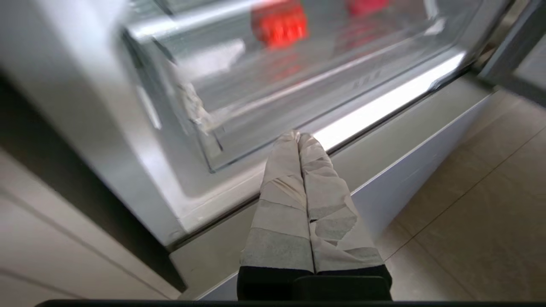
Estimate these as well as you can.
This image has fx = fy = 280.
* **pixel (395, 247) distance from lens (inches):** 39.0
